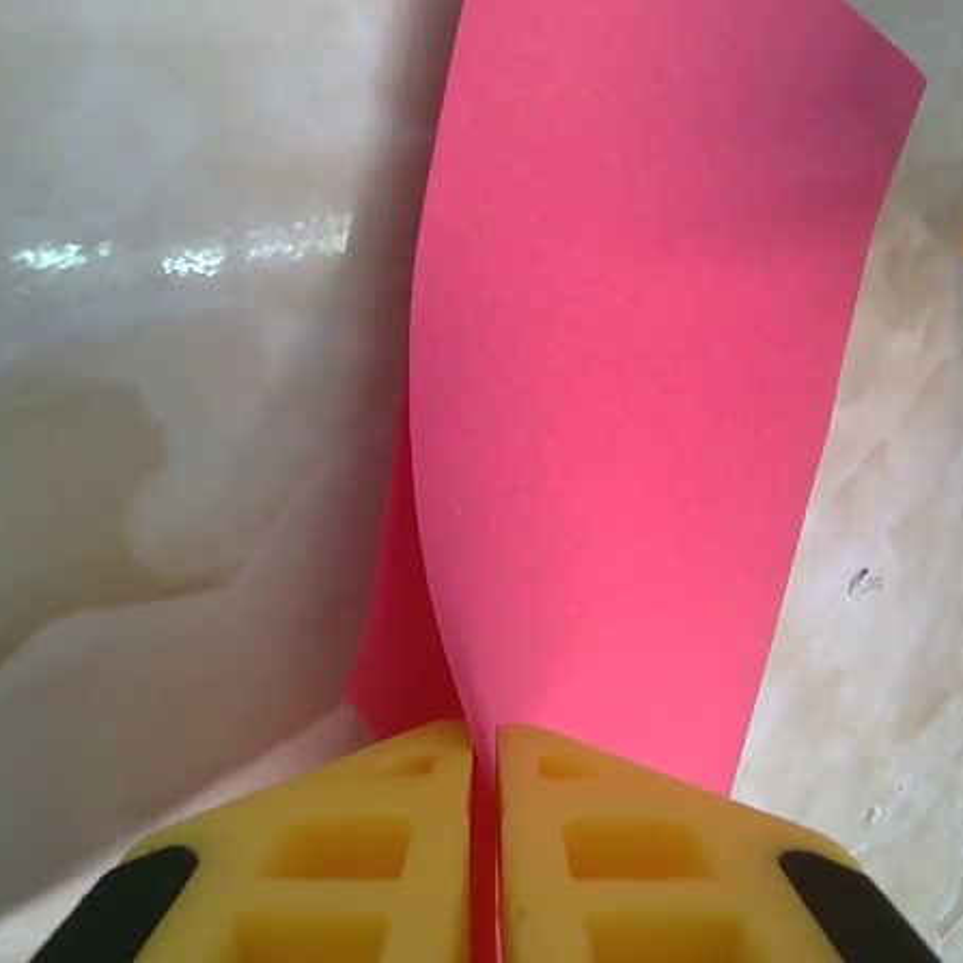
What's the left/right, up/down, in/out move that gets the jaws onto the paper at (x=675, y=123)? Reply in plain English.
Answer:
Shift 2.5 centimeters to the right, 6.2 centimeters up and 5.2 centimeters forward.
